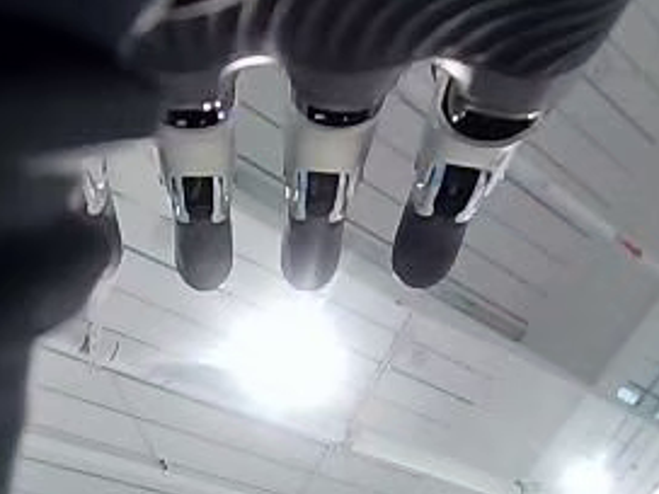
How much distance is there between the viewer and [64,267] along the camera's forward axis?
5.9cm

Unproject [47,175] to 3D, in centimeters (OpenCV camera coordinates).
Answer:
(-2.2, -0.6, 5.8)

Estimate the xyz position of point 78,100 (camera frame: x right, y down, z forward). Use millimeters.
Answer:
(-19, -11, 57)

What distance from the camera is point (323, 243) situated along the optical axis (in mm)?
190

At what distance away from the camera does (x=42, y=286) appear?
0.189ft

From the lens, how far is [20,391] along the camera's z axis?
0.062 meters

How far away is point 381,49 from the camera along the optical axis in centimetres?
9.0

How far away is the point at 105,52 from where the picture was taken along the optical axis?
0.060 m

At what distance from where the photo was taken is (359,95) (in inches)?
4.15

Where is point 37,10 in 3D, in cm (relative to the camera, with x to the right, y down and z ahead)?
(-2.1, -1.7, 5.4)

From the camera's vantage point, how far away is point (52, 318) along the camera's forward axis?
0.060m

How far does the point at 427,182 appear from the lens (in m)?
0.159
